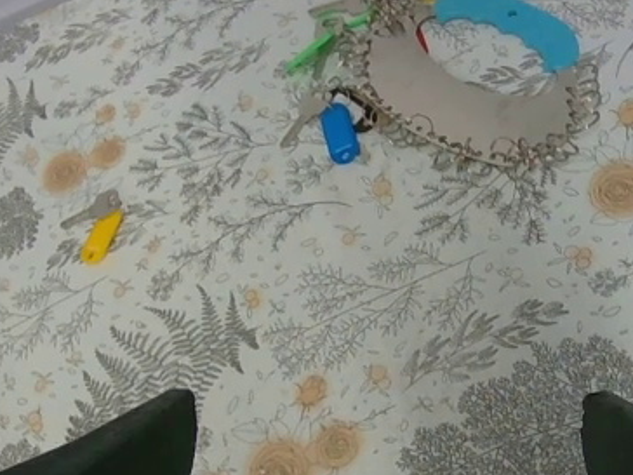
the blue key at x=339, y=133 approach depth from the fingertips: 33.1 centimeters
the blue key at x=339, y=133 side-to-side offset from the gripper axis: 3.6 centimeters to the left
